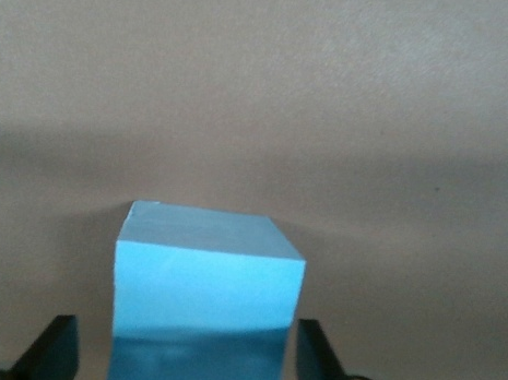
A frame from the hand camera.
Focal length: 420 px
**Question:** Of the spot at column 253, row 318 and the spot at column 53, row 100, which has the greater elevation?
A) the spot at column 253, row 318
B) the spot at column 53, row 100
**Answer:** A

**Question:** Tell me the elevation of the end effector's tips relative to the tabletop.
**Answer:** 1.1 in.

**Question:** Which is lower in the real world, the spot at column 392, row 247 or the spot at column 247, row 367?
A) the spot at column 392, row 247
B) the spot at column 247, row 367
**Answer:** A

